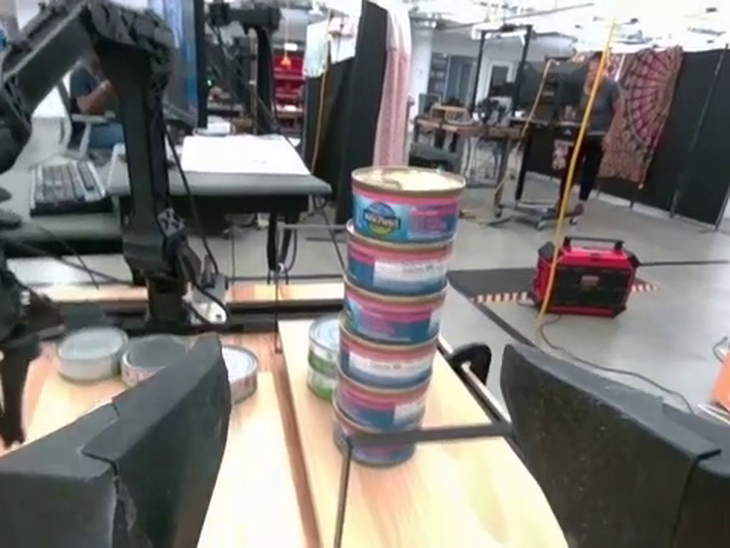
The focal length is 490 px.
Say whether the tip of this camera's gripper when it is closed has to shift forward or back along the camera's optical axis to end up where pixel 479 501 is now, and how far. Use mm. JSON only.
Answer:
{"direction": "forward", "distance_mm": 305}

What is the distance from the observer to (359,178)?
1.190 feet

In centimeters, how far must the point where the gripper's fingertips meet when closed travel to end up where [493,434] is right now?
21.0

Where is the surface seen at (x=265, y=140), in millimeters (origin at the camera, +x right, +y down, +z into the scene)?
(-280, -370, 1356)

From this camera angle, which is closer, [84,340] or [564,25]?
[84,340]

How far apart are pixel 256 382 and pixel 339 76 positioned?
3.379m

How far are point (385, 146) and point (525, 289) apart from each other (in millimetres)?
1493

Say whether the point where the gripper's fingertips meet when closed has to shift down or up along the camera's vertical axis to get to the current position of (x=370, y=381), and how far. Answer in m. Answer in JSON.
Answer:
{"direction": "down", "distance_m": 0.068}

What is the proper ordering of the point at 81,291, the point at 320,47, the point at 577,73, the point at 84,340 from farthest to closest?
the point at 320,47, the point at 577,73, the point at 81,291, the point at 84,340

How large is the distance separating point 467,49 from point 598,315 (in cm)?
353.0

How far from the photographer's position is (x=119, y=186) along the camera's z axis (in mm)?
954

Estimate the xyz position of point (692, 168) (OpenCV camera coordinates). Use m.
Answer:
(3.223, -1.045, 5.101)

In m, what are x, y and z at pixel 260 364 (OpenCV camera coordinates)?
(-0.142, 0.122, 0.657)

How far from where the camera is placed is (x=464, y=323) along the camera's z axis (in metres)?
2.734

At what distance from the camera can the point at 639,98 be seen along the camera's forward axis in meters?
5.397

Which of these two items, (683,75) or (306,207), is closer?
(306,207)

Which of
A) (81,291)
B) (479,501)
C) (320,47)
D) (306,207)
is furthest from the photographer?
(320,47)

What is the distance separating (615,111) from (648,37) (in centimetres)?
75.9

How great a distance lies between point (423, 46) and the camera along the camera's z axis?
17.373 ft

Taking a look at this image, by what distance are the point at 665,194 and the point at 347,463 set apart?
19.853 feet

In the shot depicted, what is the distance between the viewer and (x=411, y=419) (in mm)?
417

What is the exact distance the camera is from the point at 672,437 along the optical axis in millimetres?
67

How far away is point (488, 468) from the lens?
45.1 cm

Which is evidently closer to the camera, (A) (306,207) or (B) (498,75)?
(A) (306,207)

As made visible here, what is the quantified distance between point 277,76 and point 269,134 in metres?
4.074

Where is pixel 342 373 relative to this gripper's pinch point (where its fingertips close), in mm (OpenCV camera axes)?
(-21, 66, 309)

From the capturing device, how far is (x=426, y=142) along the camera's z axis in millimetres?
5462
